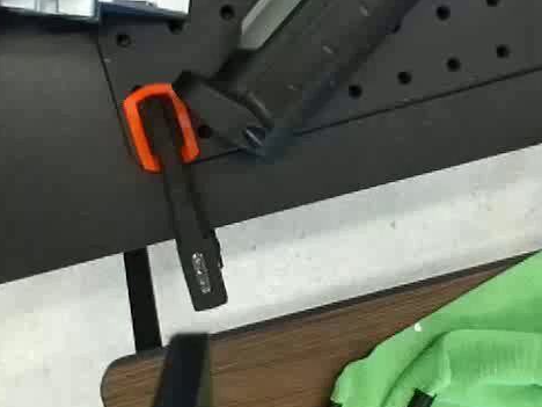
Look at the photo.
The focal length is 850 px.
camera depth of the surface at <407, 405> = 54 centimeters
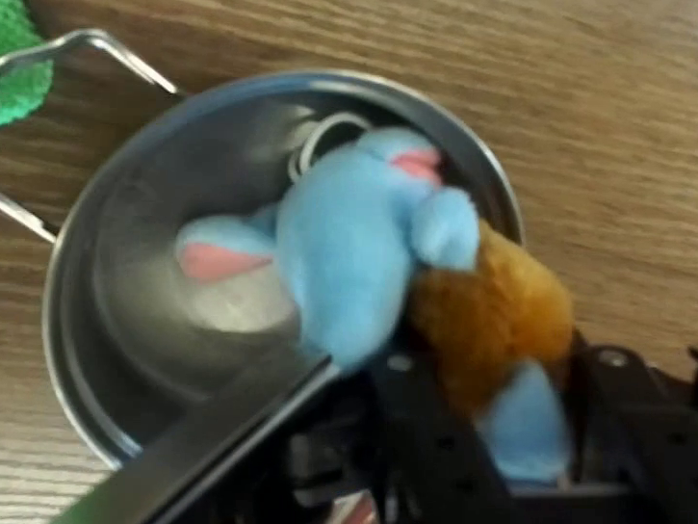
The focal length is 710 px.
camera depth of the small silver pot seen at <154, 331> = 17 centimeters
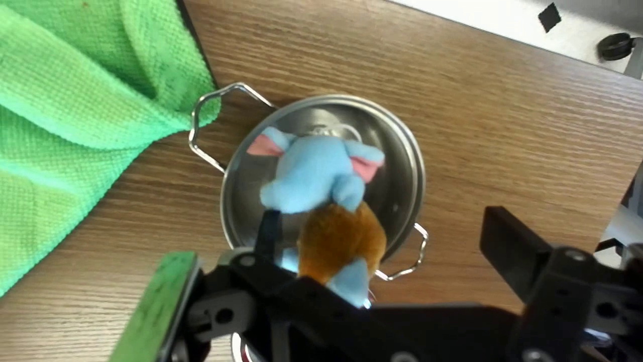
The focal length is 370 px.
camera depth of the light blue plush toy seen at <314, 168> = 16 centimeters
